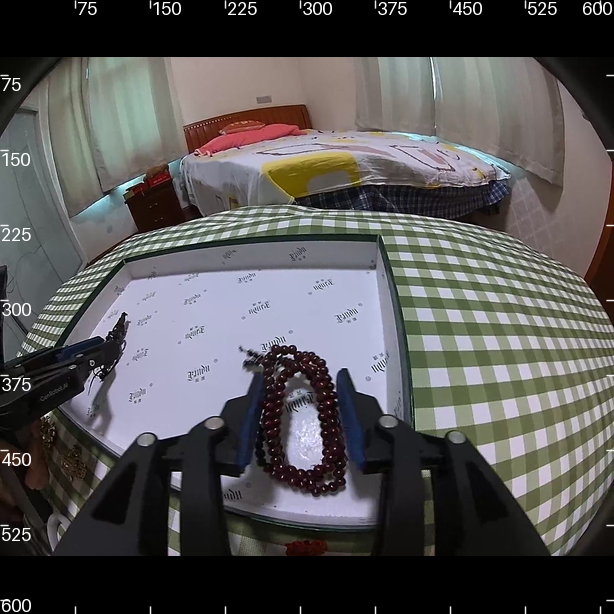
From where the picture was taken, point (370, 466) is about 62 mm away.
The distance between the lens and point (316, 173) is 411 mm.
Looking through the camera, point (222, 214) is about 387 mm away.
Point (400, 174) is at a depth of 496 mm.
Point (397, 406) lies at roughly 108 mm from the camera.
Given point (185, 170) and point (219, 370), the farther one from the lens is point (185, 170).
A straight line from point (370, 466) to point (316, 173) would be 490 mm long.
